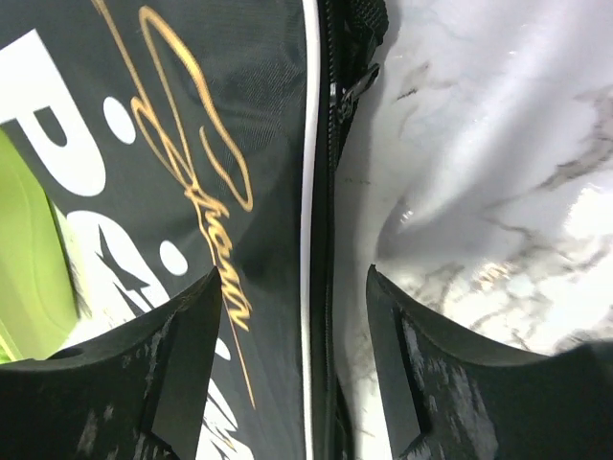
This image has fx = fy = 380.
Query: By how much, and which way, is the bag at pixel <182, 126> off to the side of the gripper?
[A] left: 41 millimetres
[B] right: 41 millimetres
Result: [A] left: 41 millimetres
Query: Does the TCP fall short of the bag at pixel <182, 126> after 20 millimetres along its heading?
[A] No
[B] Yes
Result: [B] Yes
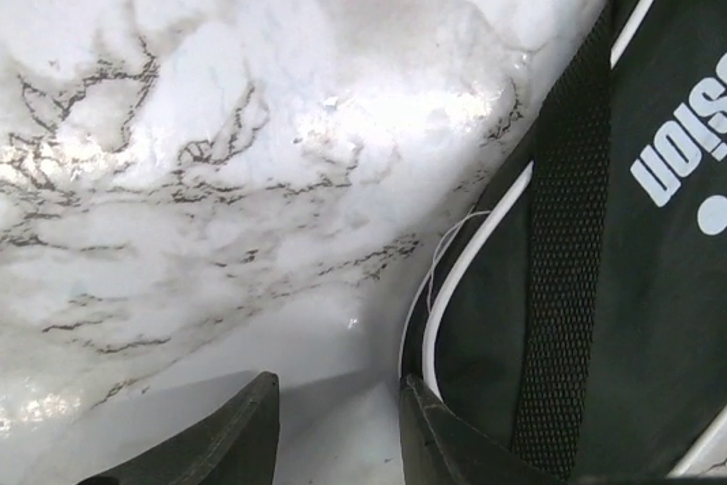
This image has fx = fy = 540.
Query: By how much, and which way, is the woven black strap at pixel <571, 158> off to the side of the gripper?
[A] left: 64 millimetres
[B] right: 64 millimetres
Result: [B] right: 64 millimetres
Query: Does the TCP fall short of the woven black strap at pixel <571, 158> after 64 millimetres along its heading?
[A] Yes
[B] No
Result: [B] No
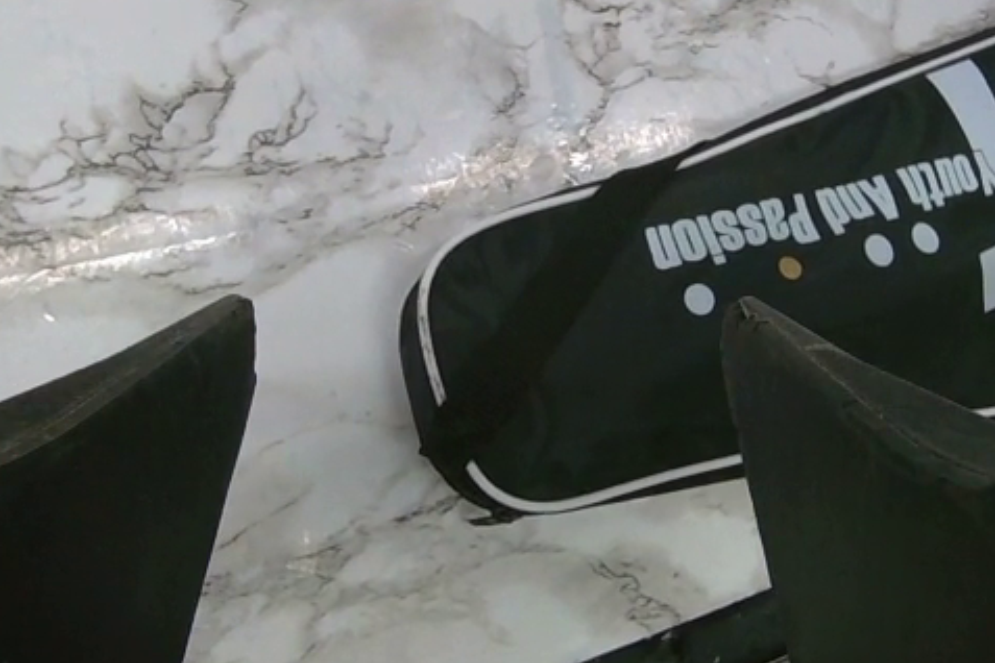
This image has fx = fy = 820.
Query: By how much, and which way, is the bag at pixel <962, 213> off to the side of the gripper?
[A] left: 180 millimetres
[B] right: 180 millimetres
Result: [B] right: 180 millimetres
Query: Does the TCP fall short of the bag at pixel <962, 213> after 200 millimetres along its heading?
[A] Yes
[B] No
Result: [B] No
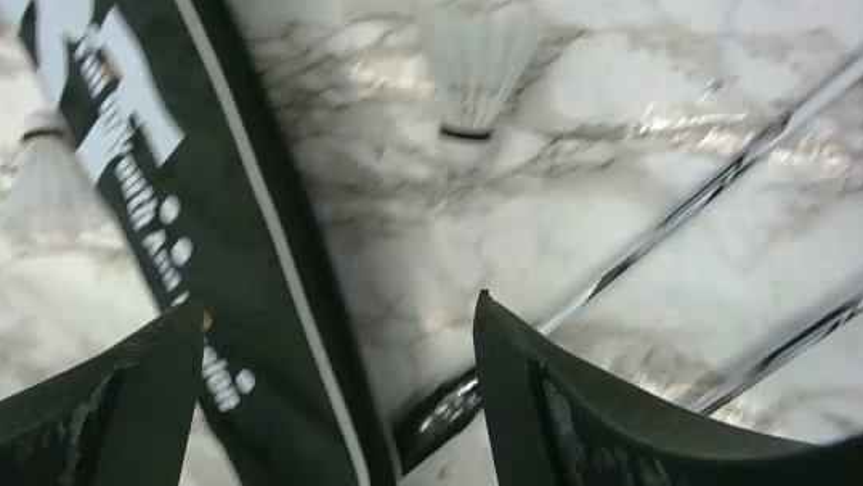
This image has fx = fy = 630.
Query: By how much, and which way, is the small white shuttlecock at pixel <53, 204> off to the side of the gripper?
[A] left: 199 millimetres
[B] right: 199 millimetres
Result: [A] left: 199 millimetres
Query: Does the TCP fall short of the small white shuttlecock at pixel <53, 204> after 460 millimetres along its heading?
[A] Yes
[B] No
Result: [B] No
